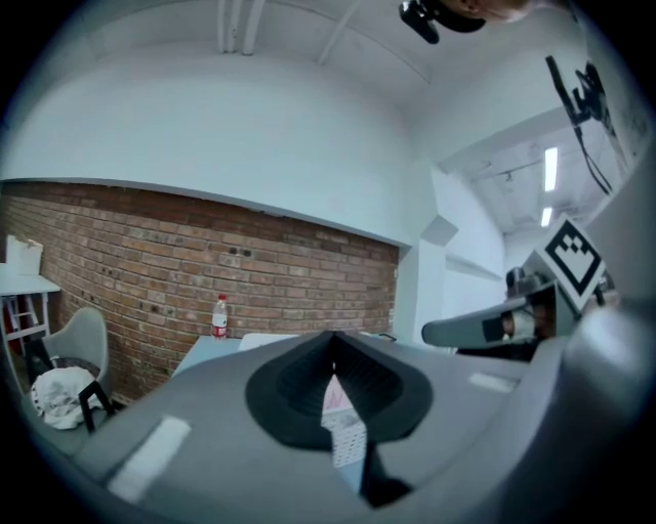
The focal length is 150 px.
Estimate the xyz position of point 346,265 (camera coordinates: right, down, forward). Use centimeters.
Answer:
(10.5, 5.8, 98.4)

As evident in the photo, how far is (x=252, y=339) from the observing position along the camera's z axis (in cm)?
32.9

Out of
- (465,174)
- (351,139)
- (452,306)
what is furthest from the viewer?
(465,174)

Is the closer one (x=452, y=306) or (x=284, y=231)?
(x=284, y=231)

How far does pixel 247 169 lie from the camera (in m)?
0.632

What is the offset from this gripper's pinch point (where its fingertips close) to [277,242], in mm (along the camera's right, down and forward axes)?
(-295, -132, 697)

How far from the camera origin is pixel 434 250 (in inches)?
44.28

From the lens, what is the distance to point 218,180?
0.573m

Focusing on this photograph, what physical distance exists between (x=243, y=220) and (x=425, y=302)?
51.71 inches

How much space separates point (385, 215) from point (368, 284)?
0.484 meters

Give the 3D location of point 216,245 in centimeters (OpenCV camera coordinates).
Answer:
(-56.7, -5.7, 67.0)

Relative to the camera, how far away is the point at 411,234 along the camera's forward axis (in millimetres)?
1093

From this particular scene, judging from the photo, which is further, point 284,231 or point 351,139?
point 351,139

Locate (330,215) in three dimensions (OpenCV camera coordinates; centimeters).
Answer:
(0.0, -21.9, 80.4)

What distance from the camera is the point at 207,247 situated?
0.648m

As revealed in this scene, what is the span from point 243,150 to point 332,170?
49.4cm

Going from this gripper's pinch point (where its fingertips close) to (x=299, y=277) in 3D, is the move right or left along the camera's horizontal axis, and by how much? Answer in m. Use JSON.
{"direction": "left", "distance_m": 0.178}

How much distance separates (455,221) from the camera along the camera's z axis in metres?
1.055

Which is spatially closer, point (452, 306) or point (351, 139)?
point (351, 139)

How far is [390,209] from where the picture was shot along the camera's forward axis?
3.315ft

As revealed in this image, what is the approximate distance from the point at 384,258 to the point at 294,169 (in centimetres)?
86.0

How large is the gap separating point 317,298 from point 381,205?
0.730 meters

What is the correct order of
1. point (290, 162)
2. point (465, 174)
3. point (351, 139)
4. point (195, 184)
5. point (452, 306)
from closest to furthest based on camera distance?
point (195, 184)
point (290, 162)
point (351, 139)
point (452, 306)
point (465, 174)

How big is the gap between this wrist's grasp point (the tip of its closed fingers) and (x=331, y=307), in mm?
840

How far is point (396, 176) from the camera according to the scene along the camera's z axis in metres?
1.088

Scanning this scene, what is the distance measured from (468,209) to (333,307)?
8.411 feet

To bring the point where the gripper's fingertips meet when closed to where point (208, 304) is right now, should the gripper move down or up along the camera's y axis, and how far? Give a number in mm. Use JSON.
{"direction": "down", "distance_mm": 182}
